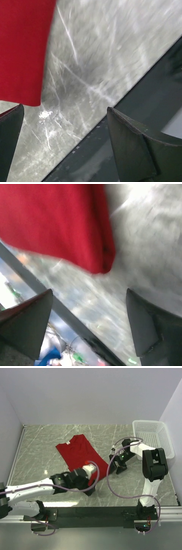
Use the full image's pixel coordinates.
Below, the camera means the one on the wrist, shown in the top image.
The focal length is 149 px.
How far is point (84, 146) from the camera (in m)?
0.27
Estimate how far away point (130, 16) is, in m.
0.27
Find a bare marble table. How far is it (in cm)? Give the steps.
Pixel: (101, 57)
Edge pixels: (48, 42), (114, 105)
Size in the image = √((114 - 48)² + (105 - 42)²) = 91 px
Physical size ≈ 16.3 cm
Distance from the camera = focal length × physical size / size in the image = 149 × 16.3 / 91 = 26.7 cm
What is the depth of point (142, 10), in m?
0.27
